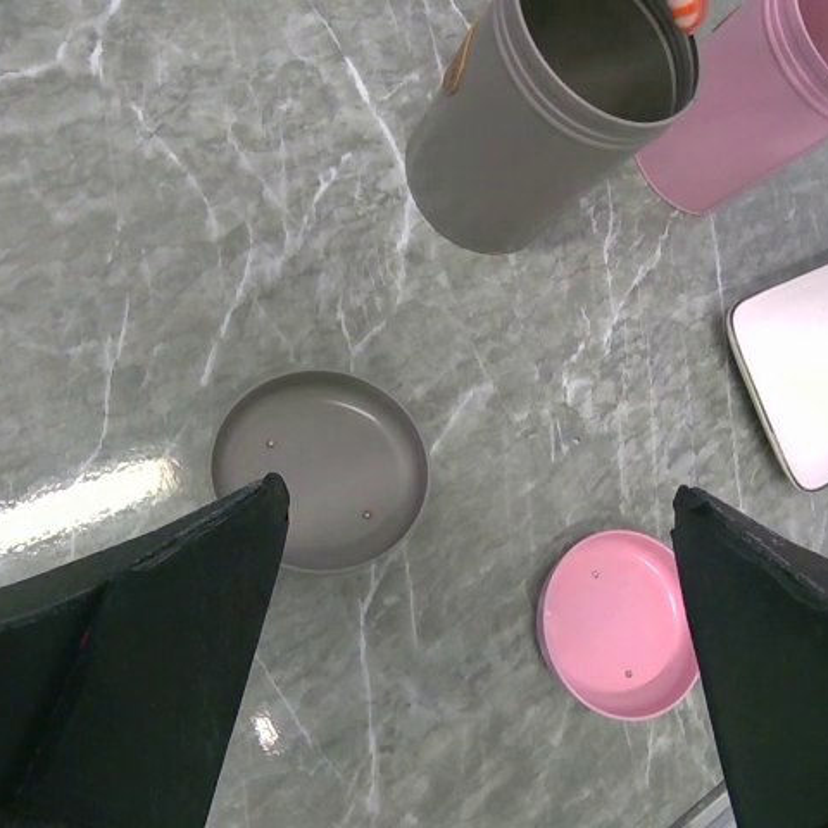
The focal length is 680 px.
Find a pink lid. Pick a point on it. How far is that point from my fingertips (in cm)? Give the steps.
Where the fingertips would meet: pixel (477, 498), depth ~ 14.9 cm
Pink lid: pixel (613, 620), depth ~ 43.0 cm
Ahead = object depth - fingertip depth = 43.0 - 14.9 = 28.1 cm
Right of the fingertips ~ 7.5 cm
Down from the fingertips ~ 11.1 cm
Total distance = sqrt(ahead**2 + right**2 + down**2) = sqrt(28.1**2 + 7.5**2 + 11.1**2) = 31.1 cm
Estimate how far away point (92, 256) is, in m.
0.344
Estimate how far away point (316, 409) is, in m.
0.375
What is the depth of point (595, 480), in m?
0.453
